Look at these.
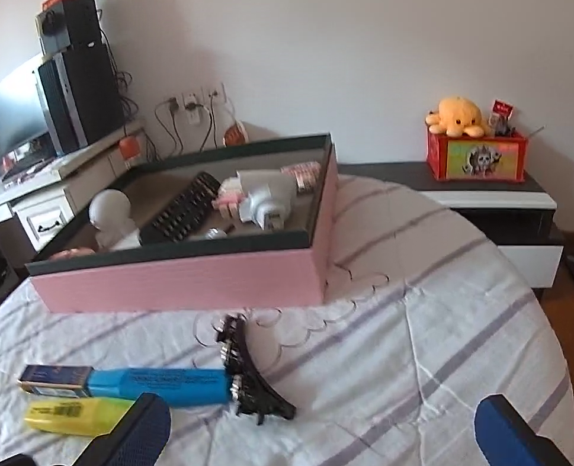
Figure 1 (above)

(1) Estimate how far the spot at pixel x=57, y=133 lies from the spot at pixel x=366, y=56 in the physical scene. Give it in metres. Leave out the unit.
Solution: 1.120
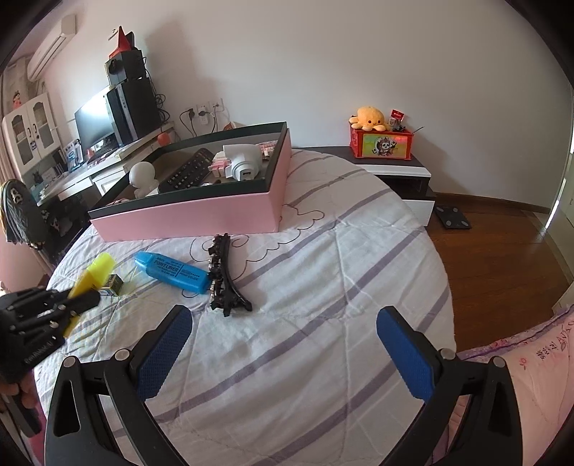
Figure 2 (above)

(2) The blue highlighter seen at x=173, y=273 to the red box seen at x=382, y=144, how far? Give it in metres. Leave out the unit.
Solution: 1.156
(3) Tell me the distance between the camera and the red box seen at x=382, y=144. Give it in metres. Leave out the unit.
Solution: 0.984
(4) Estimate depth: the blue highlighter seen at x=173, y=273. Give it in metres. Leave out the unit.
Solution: 0.184
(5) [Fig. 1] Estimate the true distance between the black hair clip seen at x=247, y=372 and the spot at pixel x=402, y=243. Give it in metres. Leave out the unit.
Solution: 0.172
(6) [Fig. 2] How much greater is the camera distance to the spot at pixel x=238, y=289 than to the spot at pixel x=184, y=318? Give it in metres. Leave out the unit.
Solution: 0.079
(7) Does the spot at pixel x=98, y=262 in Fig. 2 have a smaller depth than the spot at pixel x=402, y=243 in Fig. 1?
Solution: Yes
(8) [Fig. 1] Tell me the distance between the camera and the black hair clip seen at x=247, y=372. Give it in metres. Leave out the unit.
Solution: 0.195
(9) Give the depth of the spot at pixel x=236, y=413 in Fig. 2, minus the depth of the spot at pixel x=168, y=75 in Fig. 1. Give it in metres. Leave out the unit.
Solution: -1.209
